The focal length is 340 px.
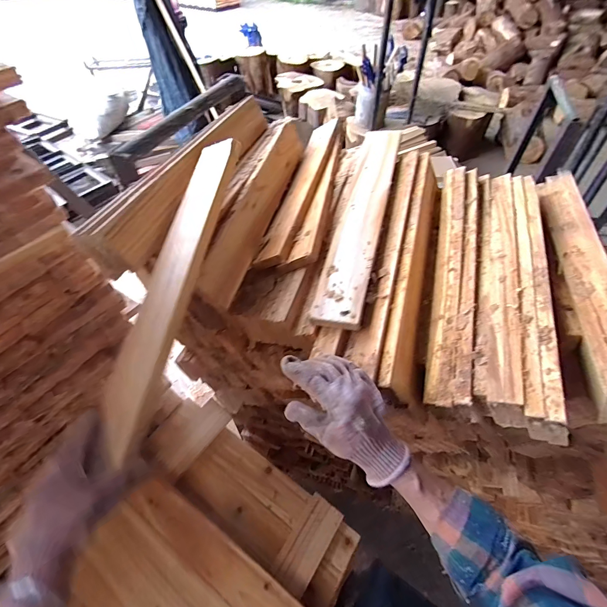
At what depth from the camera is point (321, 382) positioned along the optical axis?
1.264 ft

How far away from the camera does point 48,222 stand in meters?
0.494

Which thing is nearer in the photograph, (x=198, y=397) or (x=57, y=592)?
(x=57, y=592)

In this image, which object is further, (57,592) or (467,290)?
(467,290)

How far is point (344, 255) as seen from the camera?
0.556m

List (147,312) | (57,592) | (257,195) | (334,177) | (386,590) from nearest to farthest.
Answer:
(57,592) < (147,312) < (257,195) < (334,177) < (386,590)

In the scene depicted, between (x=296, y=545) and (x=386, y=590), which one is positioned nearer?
(x=296, y=545)

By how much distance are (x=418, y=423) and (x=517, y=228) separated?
384mm

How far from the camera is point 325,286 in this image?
525mm

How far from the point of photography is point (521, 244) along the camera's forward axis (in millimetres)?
577

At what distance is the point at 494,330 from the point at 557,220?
34.7 cm

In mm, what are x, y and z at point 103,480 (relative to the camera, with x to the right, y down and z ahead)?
(-197, 174, 337)

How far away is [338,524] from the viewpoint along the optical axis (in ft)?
2.312

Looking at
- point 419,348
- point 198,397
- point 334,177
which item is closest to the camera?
point 419,348

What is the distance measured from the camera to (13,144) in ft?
1.349

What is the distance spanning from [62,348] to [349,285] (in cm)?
49.1

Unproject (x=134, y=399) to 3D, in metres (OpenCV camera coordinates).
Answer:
(-0.192, 0.109, 0.388)

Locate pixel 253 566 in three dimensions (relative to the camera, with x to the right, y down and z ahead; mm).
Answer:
(-93, 493, 641)

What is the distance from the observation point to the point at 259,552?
0.685 metres

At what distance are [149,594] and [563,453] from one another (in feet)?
2.650

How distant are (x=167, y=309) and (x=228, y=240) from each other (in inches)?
6.53

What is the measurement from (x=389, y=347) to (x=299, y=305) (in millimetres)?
152

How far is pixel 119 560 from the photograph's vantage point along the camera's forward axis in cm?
64.5
